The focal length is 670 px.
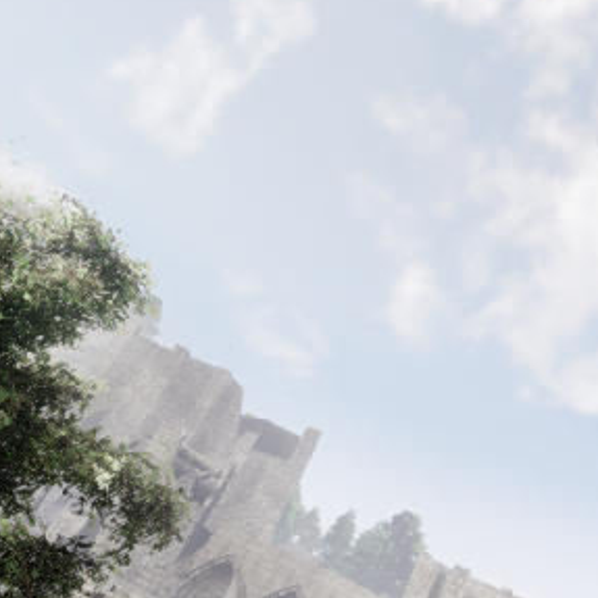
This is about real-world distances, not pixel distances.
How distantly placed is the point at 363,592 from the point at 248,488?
24283 mm

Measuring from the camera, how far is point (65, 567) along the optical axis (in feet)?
24.6

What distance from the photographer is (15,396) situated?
7.96 m

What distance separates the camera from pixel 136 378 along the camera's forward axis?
63.1 meters

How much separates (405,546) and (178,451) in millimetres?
36838

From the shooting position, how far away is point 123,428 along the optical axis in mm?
60851

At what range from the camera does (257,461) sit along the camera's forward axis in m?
60.8

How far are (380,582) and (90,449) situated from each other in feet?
234

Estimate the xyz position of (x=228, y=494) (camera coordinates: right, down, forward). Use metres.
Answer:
(-5.39, 16.74, 59.50)

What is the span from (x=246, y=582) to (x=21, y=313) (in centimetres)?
3342

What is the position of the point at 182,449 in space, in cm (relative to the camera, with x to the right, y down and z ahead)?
(-790, 1095, 5155)

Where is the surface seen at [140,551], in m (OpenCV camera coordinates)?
(-10.08, 17.05, 48.21)

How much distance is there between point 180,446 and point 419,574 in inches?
861

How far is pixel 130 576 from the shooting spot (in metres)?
38.2

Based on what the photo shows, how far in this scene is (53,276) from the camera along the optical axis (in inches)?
335

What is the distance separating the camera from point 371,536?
242ft

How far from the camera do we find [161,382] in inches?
2470

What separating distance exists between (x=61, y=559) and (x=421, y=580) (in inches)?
1288
